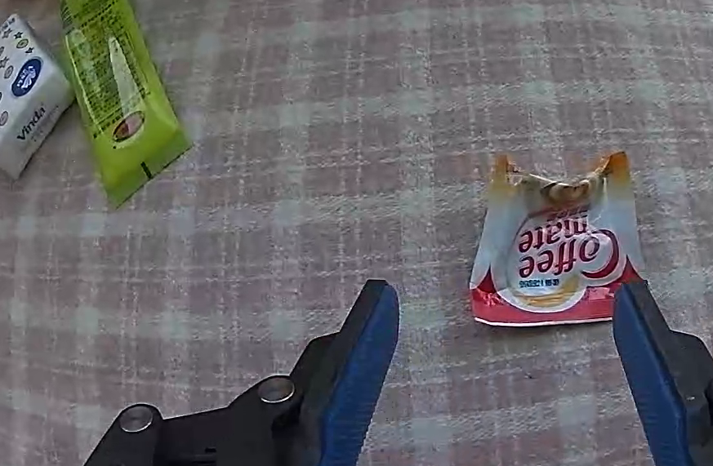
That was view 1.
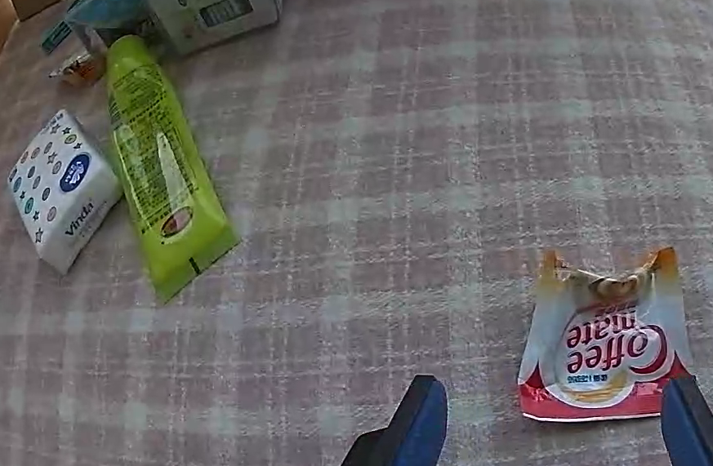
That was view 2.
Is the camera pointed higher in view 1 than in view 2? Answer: no
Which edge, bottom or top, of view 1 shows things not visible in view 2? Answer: bottom
